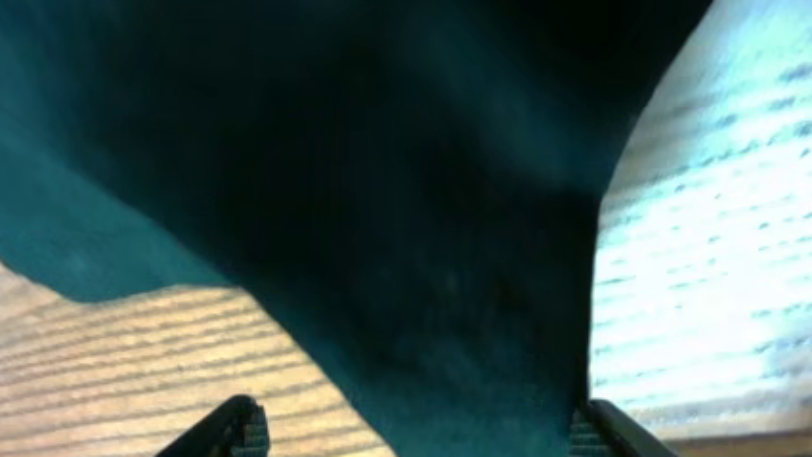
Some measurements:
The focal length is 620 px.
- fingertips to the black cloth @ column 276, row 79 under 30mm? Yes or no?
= no
